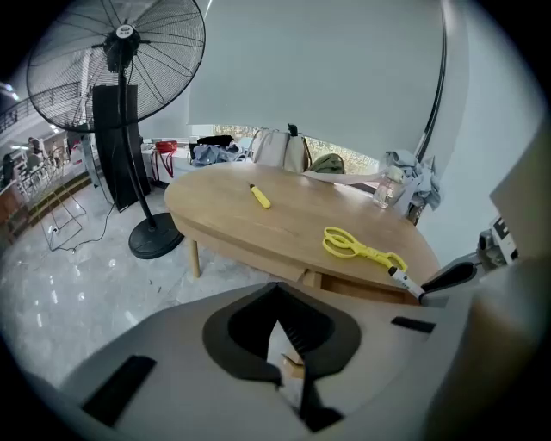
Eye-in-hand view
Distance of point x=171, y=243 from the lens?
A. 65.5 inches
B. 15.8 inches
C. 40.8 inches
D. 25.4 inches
D
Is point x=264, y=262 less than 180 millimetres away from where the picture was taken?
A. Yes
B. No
B
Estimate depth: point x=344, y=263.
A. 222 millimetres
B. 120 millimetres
A
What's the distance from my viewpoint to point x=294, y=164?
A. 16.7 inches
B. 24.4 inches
B
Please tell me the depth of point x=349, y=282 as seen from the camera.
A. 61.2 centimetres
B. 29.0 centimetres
B
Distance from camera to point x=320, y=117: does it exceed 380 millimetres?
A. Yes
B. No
A
